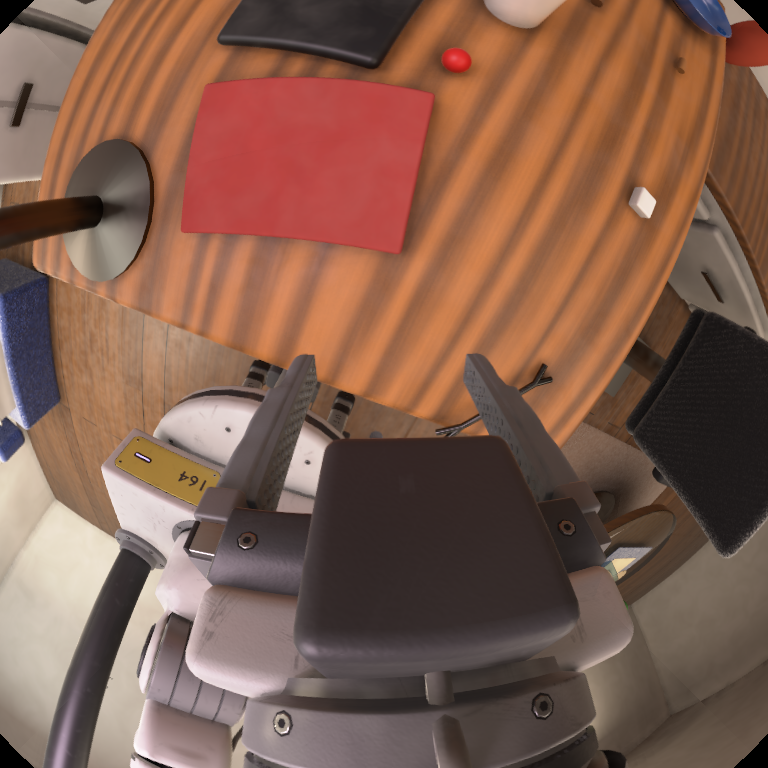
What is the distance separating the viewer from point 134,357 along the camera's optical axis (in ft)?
3.698

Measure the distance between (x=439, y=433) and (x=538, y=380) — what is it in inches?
5.20

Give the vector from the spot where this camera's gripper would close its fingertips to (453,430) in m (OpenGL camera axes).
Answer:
(0.077, -0.063, -0.188)

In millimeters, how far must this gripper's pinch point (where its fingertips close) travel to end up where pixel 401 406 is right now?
197

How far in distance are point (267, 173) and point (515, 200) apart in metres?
0.232

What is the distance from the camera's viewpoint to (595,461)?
1.462 metres

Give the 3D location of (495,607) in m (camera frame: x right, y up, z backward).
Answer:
(0.011, -0.023, -0.025)

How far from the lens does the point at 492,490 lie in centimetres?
4.0

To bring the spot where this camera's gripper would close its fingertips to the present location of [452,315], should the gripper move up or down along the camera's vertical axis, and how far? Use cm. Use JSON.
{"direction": "up", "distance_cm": 6.1}

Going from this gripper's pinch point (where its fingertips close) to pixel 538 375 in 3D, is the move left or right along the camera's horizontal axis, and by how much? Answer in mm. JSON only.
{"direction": "right", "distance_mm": 174}

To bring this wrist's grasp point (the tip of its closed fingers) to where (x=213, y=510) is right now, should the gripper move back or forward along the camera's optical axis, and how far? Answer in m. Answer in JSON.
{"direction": "back", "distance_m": 0.101}

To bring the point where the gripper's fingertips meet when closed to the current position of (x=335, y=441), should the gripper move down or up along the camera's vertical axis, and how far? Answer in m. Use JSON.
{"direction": "down", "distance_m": 0.018}

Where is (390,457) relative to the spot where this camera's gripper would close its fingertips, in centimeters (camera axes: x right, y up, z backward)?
(-0.3, -2.0, 12.2)

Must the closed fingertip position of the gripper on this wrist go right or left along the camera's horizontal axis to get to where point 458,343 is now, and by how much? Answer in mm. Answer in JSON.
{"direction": "right", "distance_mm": 75}

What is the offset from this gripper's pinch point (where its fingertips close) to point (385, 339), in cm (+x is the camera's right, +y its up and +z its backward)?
(-0.2, 3.7, -15.2)

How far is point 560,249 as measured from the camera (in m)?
0.271

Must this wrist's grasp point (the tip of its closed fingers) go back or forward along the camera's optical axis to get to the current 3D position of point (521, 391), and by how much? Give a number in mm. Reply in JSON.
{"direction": "forward", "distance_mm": 167}

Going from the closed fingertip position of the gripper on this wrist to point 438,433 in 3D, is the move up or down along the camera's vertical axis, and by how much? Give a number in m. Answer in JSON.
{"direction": "down", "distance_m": 0.067}

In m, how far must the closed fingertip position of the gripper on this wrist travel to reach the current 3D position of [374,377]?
0.173

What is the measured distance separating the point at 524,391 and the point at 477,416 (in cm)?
6.2
